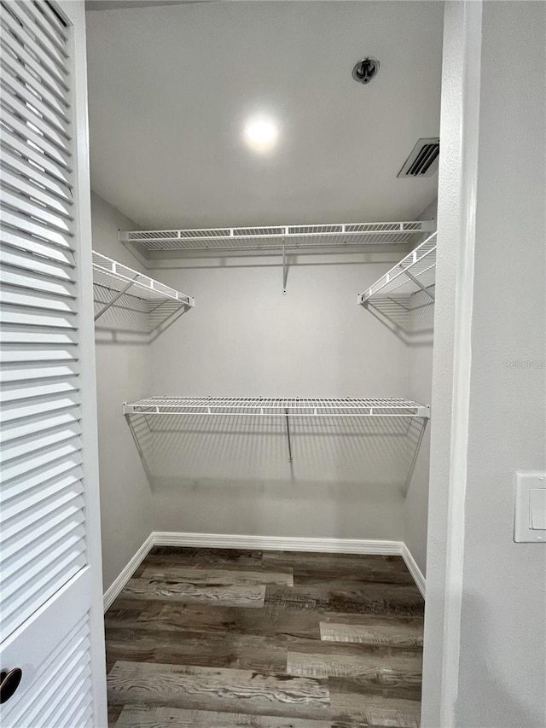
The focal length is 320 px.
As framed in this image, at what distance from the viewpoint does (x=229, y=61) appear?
3.27 feet

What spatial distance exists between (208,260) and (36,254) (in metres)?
1.86

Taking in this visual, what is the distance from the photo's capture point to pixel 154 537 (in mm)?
2500

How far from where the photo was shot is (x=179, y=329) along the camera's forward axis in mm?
2436

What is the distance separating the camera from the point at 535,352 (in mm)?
595

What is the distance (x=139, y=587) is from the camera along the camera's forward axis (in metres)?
2.03

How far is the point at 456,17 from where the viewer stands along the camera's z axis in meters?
0.62

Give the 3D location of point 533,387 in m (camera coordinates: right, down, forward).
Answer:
(0.50, 0.05, 0.60)

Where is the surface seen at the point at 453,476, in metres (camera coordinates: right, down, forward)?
(0.36, 0.22, 0.62)

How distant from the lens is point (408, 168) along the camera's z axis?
1.54 meters

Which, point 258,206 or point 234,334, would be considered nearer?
point 258,206

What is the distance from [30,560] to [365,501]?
7.33ft

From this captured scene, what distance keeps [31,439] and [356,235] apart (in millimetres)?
2002

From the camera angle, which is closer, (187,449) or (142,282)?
(142,282)

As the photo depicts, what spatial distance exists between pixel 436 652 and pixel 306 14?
1618 millimetres

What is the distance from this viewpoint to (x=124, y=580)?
206 cm

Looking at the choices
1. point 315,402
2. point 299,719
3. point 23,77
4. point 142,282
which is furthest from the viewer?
point 315,402

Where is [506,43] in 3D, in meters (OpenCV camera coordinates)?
(0.42, -0.58, 0.57)

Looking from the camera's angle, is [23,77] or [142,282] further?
[142,282]

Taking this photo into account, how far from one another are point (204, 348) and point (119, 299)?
677 mm

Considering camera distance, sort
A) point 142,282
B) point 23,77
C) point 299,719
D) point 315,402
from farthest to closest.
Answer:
point 315,402
point 142,282
point 299,719
point 23,77

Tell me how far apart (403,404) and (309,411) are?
65cm

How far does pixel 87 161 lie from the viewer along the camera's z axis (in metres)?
0.74
